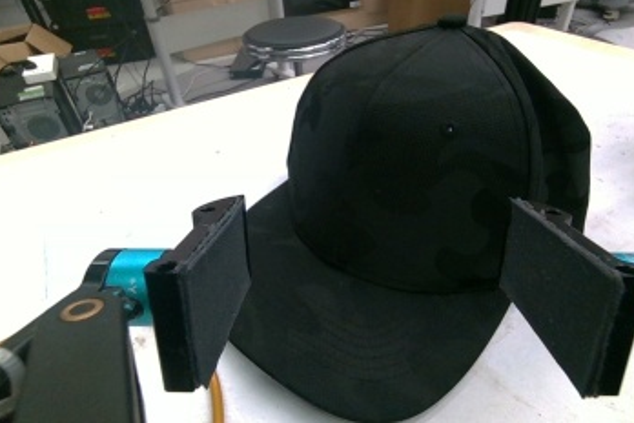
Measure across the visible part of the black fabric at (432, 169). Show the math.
Actual size ≈ 20.1 cm
Edges: (269, 374), (523, 56)
Size in pixels = √((523 - 269)² + (374 - 56)²) = 407 px
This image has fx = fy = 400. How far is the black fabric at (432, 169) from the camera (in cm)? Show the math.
Depth = focal length × actual size / size in pixels = 400 × 20.1 / 407 = 19.8 cm
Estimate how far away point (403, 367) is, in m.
0.194
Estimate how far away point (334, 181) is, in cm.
22.1
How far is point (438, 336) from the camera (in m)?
0.206
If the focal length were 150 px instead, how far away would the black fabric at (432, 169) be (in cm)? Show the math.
Depth = focal length × actual size / size in pixels = 150 × 20.1 / 407 = 7.4 cm
